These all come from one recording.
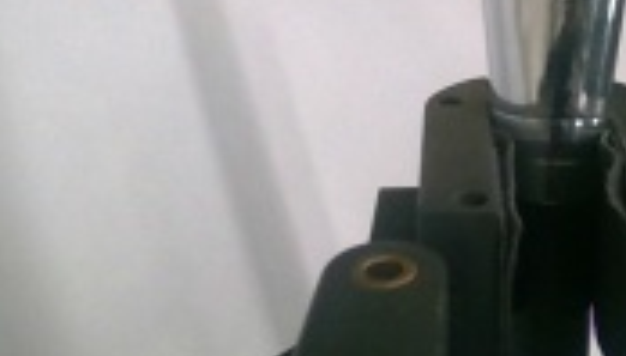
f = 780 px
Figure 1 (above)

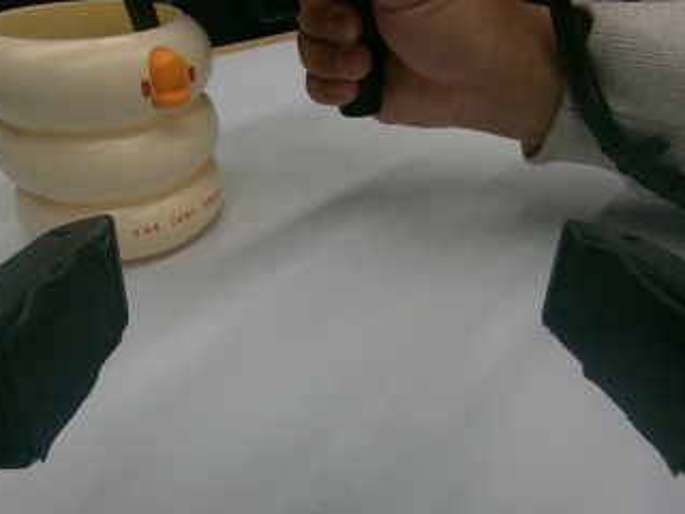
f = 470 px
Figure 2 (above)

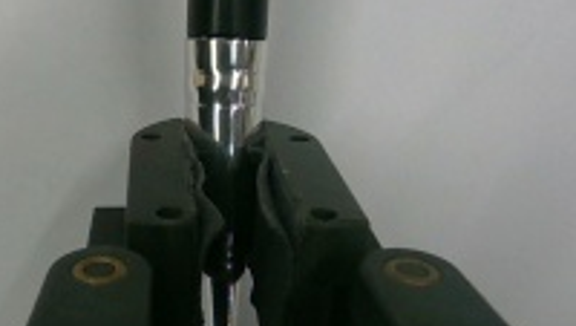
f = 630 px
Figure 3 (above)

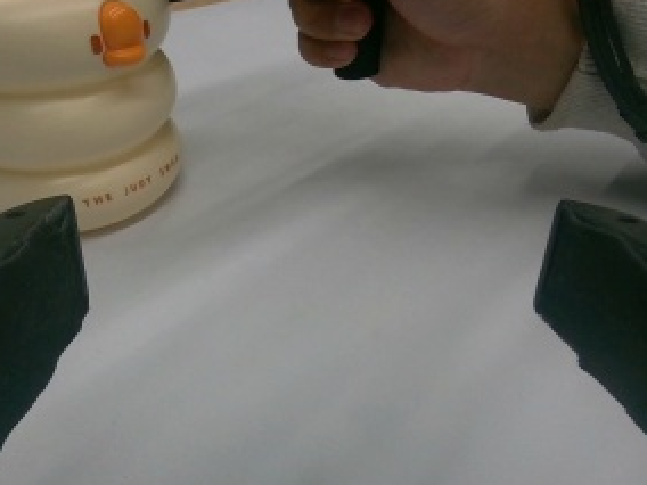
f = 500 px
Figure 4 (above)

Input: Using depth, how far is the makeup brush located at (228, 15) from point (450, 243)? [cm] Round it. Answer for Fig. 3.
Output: 6 cm
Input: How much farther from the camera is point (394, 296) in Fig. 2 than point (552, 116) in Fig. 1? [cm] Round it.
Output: 12 cm
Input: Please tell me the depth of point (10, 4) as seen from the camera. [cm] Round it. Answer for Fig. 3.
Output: 12 cm
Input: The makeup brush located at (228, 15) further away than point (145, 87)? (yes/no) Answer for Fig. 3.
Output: no
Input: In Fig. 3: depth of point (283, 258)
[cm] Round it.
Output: 9 cm
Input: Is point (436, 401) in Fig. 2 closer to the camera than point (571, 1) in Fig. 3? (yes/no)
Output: no
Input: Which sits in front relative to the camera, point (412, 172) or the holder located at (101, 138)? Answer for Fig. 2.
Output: the holder located at (101, 138)
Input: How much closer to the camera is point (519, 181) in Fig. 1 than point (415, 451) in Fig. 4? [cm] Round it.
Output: 6 cm
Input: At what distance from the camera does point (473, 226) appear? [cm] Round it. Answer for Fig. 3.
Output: 13 cm
